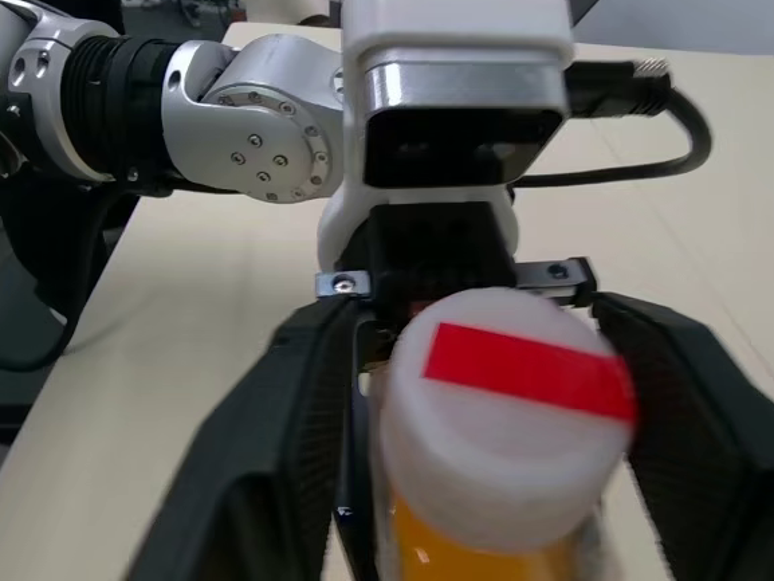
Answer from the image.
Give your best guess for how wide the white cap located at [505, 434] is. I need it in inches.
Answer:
1.4
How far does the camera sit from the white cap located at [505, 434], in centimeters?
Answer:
7.6
